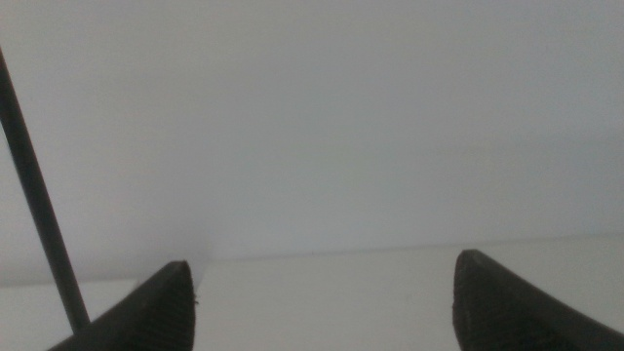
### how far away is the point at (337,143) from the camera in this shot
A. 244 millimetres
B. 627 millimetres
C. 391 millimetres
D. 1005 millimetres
B

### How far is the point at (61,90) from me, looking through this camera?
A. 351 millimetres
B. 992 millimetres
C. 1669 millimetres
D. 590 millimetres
D

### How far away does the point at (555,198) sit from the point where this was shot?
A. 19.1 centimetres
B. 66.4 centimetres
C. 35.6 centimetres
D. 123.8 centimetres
B

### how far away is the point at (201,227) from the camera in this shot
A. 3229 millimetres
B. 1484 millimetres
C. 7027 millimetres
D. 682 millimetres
D

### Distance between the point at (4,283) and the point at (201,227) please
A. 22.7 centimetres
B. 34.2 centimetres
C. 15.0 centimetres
B

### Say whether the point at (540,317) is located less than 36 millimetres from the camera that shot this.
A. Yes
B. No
B

